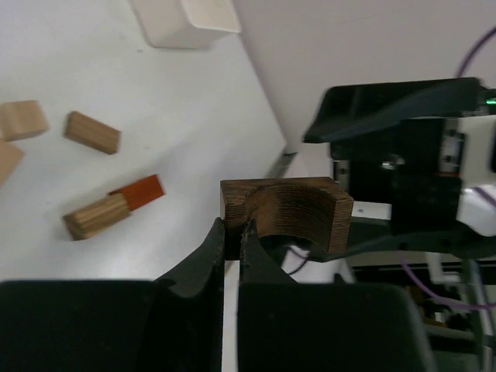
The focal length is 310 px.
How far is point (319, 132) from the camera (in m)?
0.18
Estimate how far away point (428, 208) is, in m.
0.24
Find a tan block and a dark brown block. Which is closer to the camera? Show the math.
Tan block: pixel (11, 155), depth ≈ 27.9 cm
Dark brown block: pixel (308, 208), depth ≈ 15.5 cm
Compare the depths: 15.5 < 27.9
Closer to the camera: dark brown block
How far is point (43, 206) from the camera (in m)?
0.31
